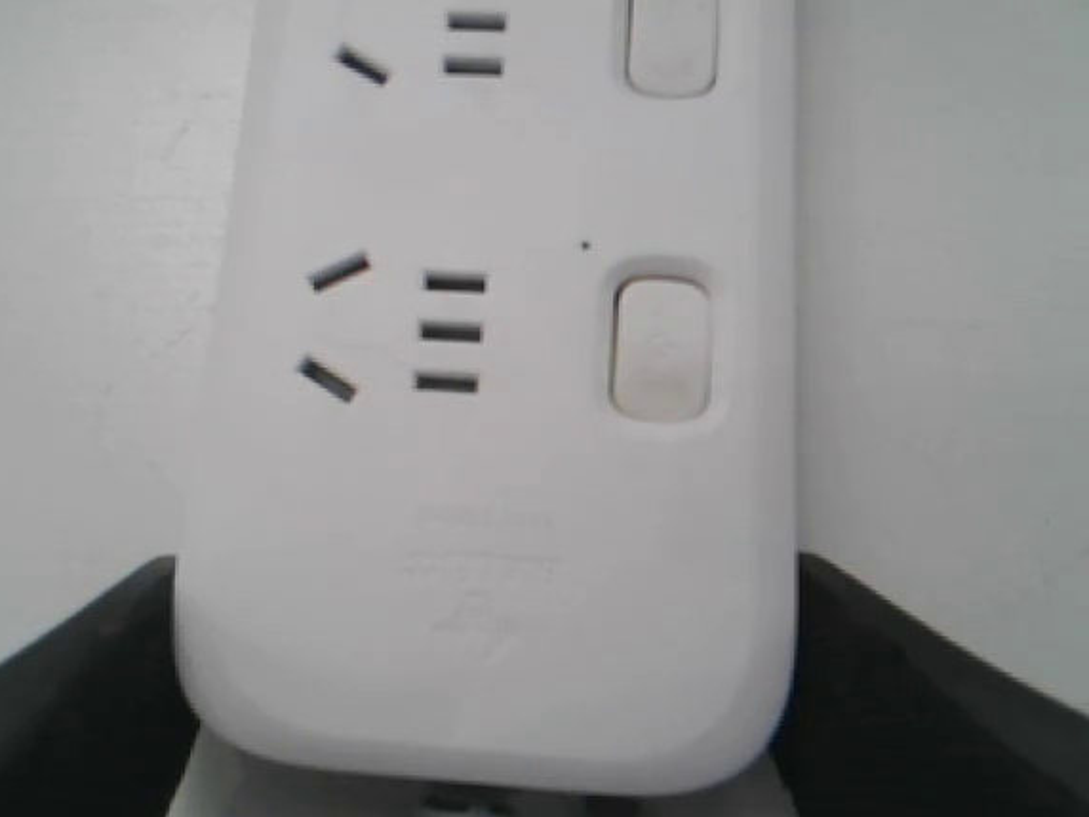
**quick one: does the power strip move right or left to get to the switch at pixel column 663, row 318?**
Right

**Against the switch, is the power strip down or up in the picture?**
Down

